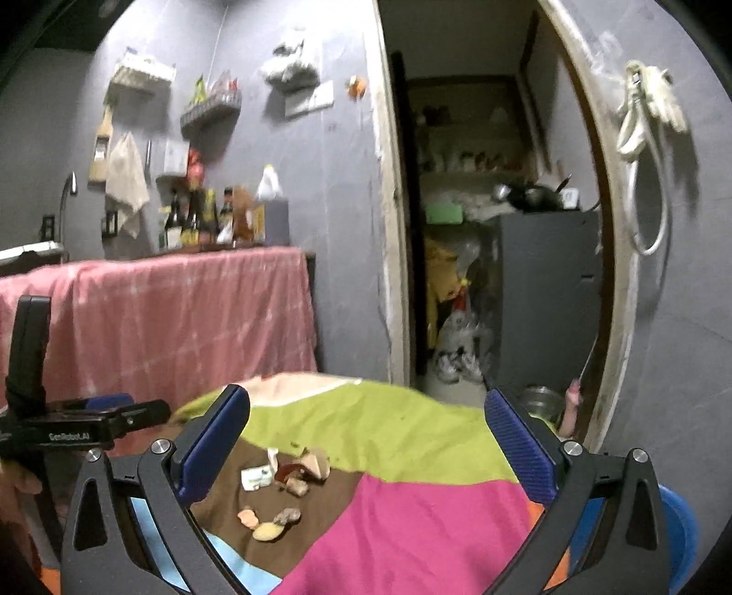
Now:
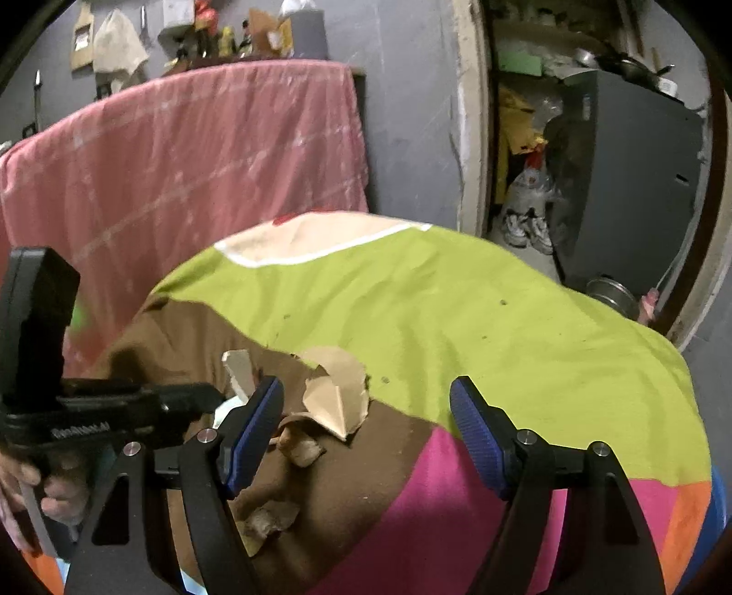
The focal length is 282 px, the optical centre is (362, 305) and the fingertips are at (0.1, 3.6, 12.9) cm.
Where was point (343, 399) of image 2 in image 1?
[318, 463]
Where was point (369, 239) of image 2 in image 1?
[322, 390]
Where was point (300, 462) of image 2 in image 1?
[299, 494]
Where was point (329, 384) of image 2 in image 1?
[310, 455]
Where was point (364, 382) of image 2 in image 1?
[327, 459]
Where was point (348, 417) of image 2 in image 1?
[320, 470]
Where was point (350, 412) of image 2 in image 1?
[321, 470]
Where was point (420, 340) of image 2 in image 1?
[354, 440]
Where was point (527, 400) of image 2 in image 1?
[415, 460]
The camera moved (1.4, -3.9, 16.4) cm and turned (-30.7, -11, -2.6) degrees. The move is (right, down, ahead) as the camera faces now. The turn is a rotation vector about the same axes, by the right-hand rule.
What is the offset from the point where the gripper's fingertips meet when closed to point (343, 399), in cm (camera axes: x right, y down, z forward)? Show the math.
In image 1: (318, 463)
Lens distortion: too large to triangulate
Depth by eye ≈ 12.9 cm
Right of the camera ≈ -0.9 cm
Down from the camera ≈ 4.5 cm
From the fingertips = (right, down, depth) - fingertips = (-0.9, 4.5, 12.9) - (0.1, 3.6, 12.9) = (-1.0, 0.9, 0.0) cm
If I closed now, would that point be between the fingertips? yes
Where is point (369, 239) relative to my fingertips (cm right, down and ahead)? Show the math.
In image 1: (322, 390)
Lens distortion: small
With the camera's turn undone = (322, 390) rotated by (30.7, 11, 2.6) degrees = (378, 234)
Parallax in x = 378 - 369 = 9 px, too small to triangulate
Depth by eye ≈ 26.4 cm
Right of the camera = (x - centre x) · depth / focal length = (369 - 362) · 26.4 / 282 = 0.7 cm
Down from the camera = (y - centre y) · depth / focal length = (239 - 305) · 26.4 / 282 = -6.2 cm
From the fingertips = (right, down, depth) - fingertips = (0.7, -6.2, 26.4) - (0.1, 3.6, 12.9) = (0.6, -9.8, 13.5) cm
If I closed now, would that point be between the fingertips? no
